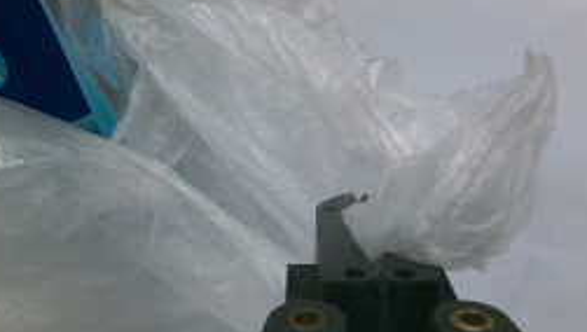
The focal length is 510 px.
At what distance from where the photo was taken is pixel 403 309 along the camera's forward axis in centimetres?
7.8

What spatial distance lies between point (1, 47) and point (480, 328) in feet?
0.384

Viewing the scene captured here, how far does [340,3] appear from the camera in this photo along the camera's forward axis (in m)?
0.284

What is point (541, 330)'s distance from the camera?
161mm

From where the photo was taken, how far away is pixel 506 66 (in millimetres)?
236

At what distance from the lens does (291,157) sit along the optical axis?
14.1 cm

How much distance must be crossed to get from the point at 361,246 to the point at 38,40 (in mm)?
88

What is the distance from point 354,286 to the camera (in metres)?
0.080

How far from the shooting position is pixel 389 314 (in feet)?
0.255

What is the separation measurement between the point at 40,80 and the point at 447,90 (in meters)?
0.175

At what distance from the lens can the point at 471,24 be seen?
256 mm

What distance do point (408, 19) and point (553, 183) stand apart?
117 millimetres

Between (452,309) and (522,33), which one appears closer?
(452,309)

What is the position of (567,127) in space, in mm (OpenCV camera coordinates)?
(114, -16, 208)

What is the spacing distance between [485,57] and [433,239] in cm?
17.4

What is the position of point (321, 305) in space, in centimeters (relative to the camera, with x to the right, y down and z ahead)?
(0.4, 2.0, 7.3)

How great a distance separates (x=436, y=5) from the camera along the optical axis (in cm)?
27.0

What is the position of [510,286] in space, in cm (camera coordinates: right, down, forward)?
(7.6, 4.2, 17.2)

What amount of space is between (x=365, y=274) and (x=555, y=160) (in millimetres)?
152
